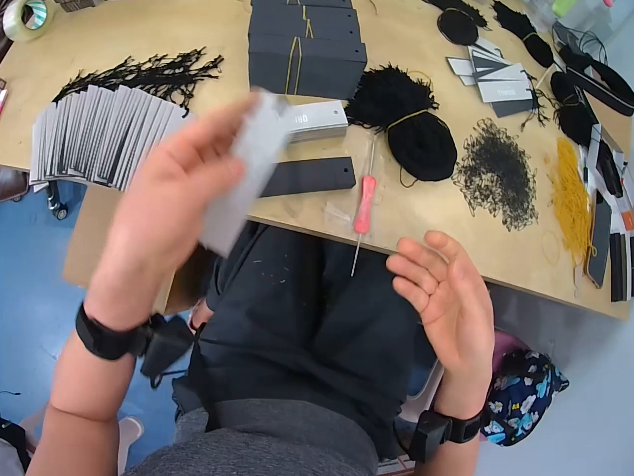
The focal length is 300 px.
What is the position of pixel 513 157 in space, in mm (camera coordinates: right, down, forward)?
(298, -116, 370)

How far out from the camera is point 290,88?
32.9 centimetres

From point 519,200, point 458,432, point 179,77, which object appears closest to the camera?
point 458,432

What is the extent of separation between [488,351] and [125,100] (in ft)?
1.60

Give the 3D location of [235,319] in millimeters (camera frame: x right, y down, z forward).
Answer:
(-116, 119, 419)

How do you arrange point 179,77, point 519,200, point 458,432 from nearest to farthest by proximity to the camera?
point 458,432
point 179,77
point 519,200

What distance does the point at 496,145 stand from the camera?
1.214 ft

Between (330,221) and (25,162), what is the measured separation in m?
0.45

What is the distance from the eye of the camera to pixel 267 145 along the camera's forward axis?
212 mm

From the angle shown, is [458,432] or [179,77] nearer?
[458,432]

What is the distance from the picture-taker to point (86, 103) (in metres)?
0.28

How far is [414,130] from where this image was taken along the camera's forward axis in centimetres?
31.4

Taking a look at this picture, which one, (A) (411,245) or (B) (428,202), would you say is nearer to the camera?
(A) (411,245)

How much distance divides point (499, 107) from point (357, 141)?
0.26 meters

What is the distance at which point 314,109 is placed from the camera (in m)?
0.31

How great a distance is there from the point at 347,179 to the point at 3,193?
1.03 metres

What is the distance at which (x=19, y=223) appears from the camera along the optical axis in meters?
0.83

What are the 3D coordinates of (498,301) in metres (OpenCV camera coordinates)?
(0.651, 0.210, 0.912)

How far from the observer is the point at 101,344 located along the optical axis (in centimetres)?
17.5

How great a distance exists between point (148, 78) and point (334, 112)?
0.829ft

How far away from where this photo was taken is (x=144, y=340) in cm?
20.5

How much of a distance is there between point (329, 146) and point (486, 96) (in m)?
0.28
